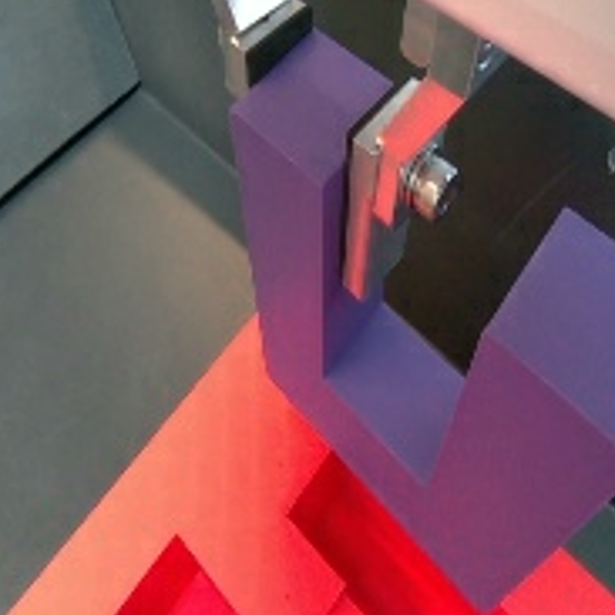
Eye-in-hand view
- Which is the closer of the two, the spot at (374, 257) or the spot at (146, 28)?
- The spot at (374, 257).
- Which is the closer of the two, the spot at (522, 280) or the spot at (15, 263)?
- The spot at (522, 280).
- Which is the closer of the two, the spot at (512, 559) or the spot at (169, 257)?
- The spot at (512, 559).
